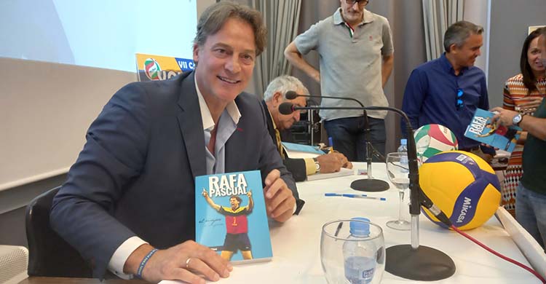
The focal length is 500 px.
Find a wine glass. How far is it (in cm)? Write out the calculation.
Location: (400, 183)
Endpoints: (397, 152), (400, 230)
Size in pixels = √((400 - 397)² + (230 - 152)²) = 78 px
True size ≈ 19.2 cm
Distance = focal length · true size / size in pixels = 500 · 19.2 / 78 = 123.1 cm
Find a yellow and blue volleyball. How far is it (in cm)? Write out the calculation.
Location: (461, 188)
Endpoints: (426, 160), (492, 215)
Size in pixels = √((492 - 426)² + (215 - 160)²) = 86 px
True size ≈ 19.5 cm
Distance = focal length · true size / size in pixels = 500 · 19.5 / 86 = 113.4 cm
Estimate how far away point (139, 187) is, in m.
1.22
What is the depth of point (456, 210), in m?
1.15
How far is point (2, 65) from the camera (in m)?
1.50
